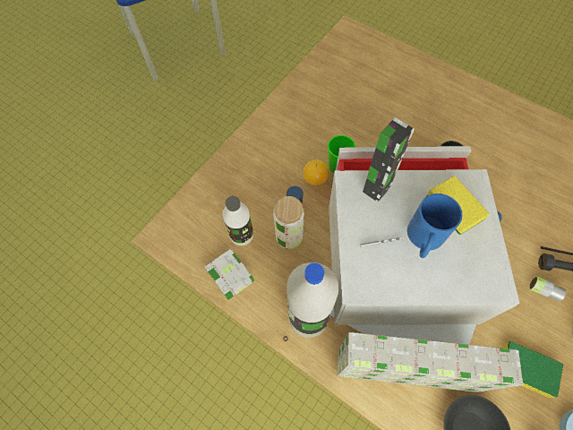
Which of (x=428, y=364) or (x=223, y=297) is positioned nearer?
(x=428, y=364)

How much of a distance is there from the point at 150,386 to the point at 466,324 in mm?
1134

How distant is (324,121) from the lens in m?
1.15

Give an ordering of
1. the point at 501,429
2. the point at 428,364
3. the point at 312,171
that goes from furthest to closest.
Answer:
the point at 312,171
the point at 501,429
the point at 428,364

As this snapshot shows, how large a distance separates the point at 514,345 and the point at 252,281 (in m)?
0.56

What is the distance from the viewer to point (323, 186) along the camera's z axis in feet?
3.48

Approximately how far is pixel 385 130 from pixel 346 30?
76.0cm

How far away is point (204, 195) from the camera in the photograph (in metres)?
1.06

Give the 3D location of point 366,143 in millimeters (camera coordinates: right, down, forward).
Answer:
(214, -190, 1117)

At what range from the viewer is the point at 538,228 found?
1000 mm

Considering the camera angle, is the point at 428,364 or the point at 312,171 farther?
the point at 312,171

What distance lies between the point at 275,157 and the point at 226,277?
0.35 m

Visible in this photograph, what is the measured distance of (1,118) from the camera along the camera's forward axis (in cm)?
206.1

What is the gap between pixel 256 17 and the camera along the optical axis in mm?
2348

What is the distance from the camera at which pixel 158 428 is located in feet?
4.75

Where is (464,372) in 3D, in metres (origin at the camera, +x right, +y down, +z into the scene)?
(0.290, 0.256, 0.681)

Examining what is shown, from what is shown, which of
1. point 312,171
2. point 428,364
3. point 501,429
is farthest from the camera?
point 312,171

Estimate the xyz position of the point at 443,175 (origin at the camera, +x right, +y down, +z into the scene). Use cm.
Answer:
(32.9, -8.3, 87.5)

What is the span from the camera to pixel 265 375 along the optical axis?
151.7 cm

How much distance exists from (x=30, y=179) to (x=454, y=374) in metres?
1.93

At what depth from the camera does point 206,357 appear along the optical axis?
5.080ft

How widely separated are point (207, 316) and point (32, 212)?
924mm
